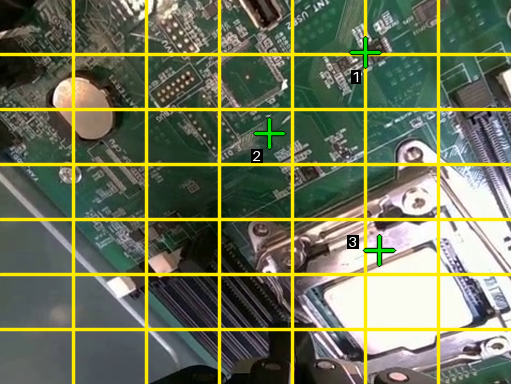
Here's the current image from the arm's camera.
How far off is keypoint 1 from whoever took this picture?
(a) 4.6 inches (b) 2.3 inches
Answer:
(a) 4.6 inches
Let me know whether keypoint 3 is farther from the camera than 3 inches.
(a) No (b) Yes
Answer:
(b) Yes
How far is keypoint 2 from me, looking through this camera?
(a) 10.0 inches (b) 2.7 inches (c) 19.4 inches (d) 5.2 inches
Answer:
(d) 5.2 inches
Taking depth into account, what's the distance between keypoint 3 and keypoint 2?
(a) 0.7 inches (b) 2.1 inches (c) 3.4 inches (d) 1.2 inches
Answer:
(b) 2.1 inches
